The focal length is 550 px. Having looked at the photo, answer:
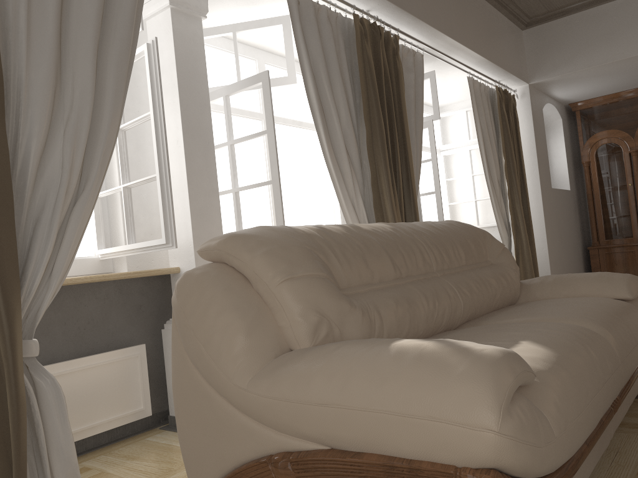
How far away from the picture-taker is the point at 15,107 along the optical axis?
5.80 ft

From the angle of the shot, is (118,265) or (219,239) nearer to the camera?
(219,239)

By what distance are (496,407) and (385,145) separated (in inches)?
94.9

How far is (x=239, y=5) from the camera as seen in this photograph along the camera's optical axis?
3254 mm

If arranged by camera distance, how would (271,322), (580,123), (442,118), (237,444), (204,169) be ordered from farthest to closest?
1. (580,123)
2. (442,118)
3. (204,169)
4. (271,322)
5. (237,444)

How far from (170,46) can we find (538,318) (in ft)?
6.91

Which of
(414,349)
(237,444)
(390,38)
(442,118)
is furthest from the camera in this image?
(442,118)

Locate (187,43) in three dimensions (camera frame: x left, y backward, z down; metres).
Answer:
(0.66, -2.80, -0.99)

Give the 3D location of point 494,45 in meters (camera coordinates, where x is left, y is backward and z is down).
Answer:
(-1.55, -4.90, -1.72)

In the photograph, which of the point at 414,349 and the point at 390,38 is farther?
the point at 390,38

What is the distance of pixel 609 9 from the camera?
16.9ft

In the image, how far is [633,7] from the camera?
5035mm

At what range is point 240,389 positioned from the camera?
140cm

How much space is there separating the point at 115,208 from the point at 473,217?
13.8ft

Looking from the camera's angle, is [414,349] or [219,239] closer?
[414,349]

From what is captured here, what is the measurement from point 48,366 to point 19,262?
30.1 inches

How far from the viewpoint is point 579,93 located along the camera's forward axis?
622 centimetres

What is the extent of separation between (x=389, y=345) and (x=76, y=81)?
1.43 meters

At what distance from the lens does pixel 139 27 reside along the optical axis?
2152 mm

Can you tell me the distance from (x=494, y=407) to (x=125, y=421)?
2072mm

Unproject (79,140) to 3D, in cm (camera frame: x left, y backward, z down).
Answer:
(82, -188, -33)

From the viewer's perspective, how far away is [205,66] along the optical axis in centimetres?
287

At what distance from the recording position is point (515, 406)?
42.7 inches
